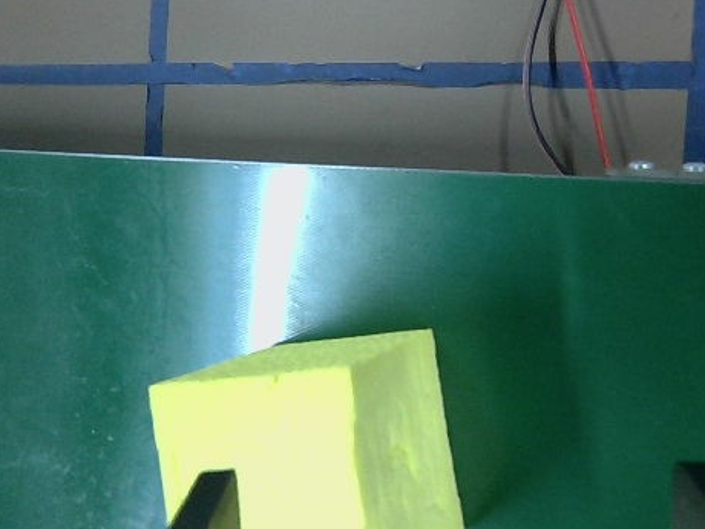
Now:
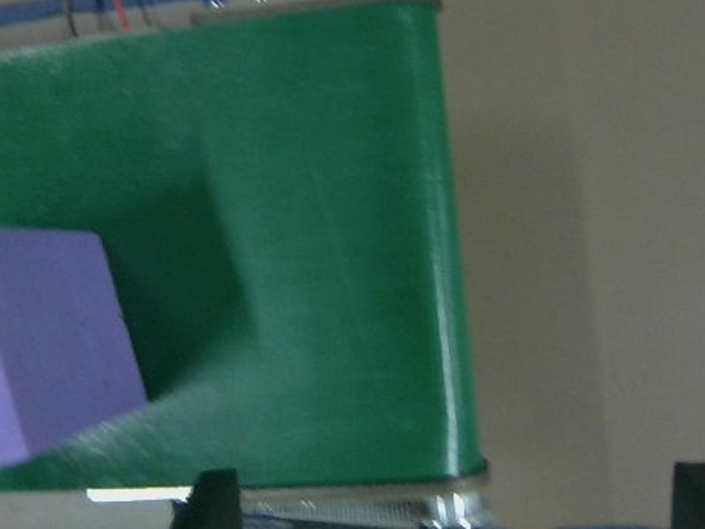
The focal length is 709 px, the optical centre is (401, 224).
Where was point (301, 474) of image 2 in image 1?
out of view
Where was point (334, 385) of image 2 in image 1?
out of view
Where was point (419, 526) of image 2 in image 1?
out of view
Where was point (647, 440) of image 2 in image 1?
out of view
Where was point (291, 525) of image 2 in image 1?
out of view
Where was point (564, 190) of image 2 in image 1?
out of view
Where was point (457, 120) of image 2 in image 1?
out of view
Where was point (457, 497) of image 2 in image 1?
out of view
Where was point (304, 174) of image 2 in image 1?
out of view
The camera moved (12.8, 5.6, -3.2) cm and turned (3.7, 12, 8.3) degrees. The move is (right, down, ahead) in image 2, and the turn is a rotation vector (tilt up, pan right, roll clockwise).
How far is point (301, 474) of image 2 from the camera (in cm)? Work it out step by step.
In image 1: out of view, so can't triangulate
Depth by eye ≈ 23.1 cm
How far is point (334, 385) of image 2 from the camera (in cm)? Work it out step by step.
In image 1: out of view, so can't triangulate
Depth by eye ≈ 22.9 cm
